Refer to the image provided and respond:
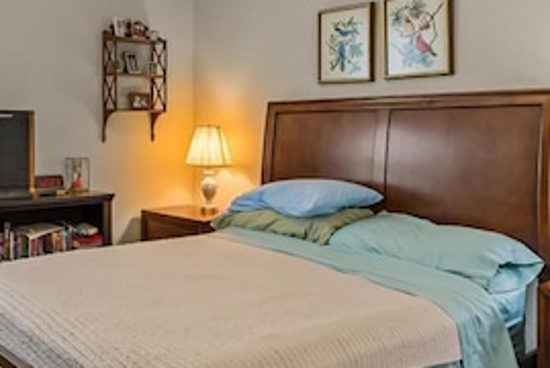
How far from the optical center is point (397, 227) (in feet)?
9.87

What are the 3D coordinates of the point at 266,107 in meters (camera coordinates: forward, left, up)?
(4.04, 0.07, 0.51)

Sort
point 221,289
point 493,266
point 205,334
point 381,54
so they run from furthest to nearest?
point 381,54
point 493,266
point 221,289
point 205,334

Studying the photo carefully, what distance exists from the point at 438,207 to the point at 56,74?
230 cm

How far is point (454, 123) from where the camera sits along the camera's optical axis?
3191 mm

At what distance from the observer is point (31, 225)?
3422 mm

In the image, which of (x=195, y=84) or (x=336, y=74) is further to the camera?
(x=195, y=84)

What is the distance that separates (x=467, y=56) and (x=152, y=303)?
2084 mm

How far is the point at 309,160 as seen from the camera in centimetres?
371

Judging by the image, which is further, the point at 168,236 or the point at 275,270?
the point at 168,236

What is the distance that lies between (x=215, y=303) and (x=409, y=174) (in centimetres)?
158

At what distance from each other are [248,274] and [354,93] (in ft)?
5.14

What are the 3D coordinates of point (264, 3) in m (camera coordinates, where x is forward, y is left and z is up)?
(4.02, 0.08, 1.20)

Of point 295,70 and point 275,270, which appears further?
point 295,70

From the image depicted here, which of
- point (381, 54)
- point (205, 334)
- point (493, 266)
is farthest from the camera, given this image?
point (381, 54)

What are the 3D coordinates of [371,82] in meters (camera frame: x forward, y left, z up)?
(3.59, -0.51, 0.58)

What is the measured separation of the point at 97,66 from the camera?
12.6 feet

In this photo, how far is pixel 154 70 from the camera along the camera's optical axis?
4186 mm

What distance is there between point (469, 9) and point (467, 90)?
0.40 m

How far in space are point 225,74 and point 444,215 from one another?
1801 millimetres

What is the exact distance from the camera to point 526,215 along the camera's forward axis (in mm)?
2971

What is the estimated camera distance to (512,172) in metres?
3.01

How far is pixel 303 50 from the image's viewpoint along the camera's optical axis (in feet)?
12.6
